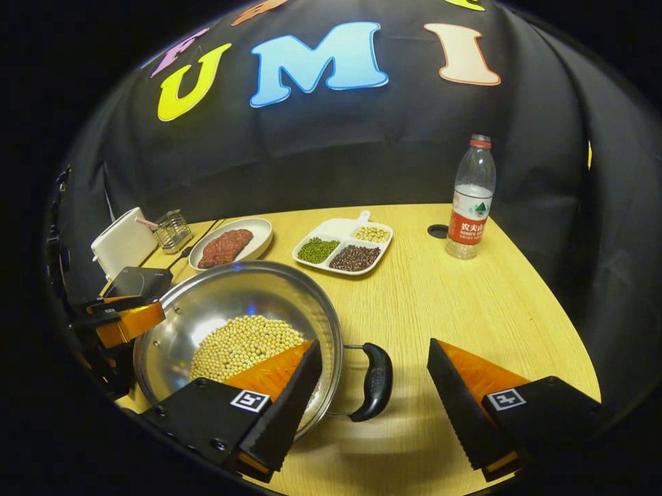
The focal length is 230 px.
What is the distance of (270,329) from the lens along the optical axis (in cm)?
25.3

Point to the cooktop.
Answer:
(138, 281)

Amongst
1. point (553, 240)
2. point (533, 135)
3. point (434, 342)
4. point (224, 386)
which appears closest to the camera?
point (224, 386)

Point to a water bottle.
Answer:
(471,200)

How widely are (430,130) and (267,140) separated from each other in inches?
16.54

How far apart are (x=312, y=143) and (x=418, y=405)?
0.61m

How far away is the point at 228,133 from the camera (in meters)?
0.51

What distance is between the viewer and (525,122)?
0.32 meters

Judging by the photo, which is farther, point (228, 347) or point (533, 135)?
point (533, 135)

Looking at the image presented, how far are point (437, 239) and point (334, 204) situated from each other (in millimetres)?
313

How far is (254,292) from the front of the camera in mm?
285

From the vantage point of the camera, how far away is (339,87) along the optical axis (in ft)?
1.33

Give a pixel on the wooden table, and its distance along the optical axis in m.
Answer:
[483,303], 0.236 m

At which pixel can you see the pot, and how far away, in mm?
[235,310], 286 mm

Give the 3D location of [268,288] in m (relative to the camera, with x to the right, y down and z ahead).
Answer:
(-0.083, 0.058, 0.277)

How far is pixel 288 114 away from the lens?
0.47 m

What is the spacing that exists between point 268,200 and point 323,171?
19.4 centimetres

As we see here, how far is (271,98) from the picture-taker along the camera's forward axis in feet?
1.45

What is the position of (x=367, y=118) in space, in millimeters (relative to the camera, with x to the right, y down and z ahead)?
(71, -358, 446)

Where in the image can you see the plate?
(260,235)

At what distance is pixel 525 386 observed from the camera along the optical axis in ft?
0.15

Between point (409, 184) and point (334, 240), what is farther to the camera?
point (409, 184)
